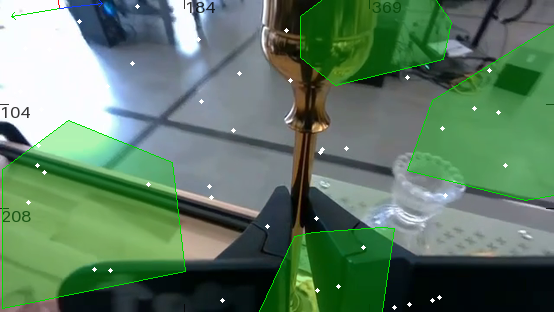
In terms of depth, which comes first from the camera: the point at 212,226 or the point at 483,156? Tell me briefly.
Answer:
The point at 212,226, it seems.
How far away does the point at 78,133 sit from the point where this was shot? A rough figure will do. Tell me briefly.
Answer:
I'd say 1.9 m.
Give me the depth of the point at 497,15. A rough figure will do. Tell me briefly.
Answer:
Its depth is about 2.5 m.
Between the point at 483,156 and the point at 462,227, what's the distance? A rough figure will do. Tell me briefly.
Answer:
Straight line: 2.0 m.
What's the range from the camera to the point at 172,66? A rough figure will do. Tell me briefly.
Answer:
The camera is 2.7 m from the point at 172,66.
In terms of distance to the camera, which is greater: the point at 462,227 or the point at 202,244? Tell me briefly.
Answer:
The point at 202,244 is further away.
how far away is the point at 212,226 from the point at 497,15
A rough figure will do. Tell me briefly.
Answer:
Estimated: 3.2 m.
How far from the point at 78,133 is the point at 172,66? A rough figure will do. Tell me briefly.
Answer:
Approximately 1.1 m.
